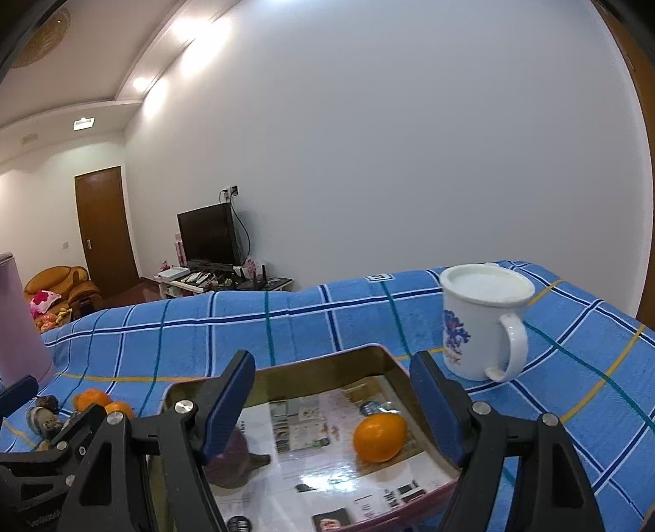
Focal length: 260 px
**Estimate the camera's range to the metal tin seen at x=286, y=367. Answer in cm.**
The depth is 20.9 cm.

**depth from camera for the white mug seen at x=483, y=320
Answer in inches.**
7.5 in, roughly.

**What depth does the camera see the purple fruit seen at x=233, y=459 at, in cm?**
Roughly 12.7 cm.

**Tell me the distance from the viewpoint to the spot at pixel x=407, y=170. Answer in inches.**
The depth is 43.1 in.

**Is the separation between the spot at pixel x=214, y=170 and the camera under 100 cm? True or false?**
False.

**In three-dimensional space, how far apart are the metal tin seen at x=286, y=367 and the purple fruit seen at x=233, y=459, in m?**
The distance is about 0.095 m.

